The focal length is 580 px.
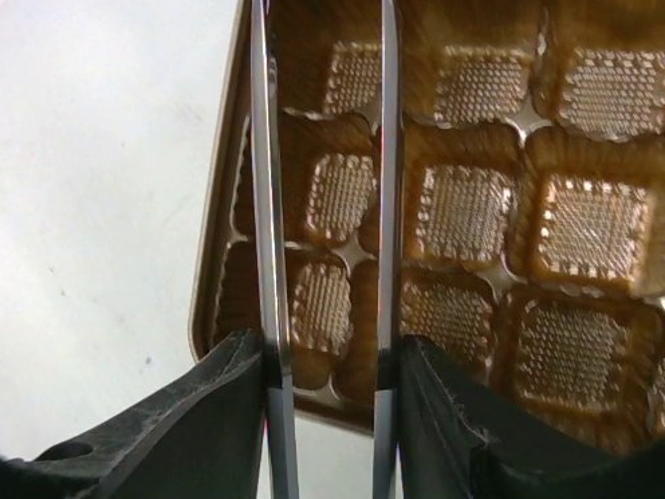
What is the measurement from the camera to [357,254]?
20.6 centimetres

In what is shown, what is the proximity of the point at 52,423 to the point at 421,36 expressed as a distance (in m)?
0.239

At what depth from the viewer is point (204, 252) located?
0.185m

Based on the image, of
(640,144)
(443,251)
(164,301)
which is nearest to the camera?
(640,144)

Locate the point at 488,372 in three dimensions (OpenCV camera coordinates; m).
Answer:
(0.052, 0.041, 0.191)

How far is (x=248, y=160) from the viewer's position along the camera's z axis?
0.190 meters

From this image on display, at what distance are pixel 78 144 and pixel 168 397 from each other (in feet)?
0.734

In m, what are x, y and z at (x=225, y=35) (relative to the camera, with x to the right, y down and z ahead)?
(-0.046, -0.092, 0.255)

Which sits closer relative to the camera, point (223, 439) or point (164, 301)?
point (223, 439)

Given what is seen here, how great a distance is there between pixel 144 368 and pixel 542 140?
19.0 centimetres

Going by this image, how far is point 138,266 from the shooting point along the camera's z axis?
0.264 m

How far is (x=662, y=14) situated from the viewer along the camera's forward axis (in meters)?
0.164

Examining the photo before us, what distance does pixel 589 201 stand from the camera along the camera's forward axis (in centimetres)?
18.6

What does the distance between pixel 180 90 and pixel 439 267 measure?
14.3cm

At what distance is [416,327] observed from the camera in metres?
0.202

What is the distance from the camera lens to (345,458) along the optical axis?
221 mm

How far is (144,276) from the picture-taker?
262 mm

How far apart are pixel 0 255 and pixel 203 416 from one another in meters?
0.258

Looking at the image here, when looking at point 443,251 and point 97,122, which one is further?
point 97,122

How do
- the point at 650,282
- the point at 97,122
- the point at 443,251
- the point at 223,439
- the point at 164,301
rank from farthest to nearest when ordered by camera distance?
the point at 97,122 > the point at 164,301 > the point at 443,251 > the point at 650,282 > the point at 223,439

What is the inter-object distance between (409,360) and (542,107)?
10.5cm

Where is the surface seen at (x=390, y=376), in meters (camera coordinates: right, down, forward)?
(0.012, 0.025, 0.114)

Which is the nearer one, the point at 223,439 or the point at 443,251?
the point at 223,439
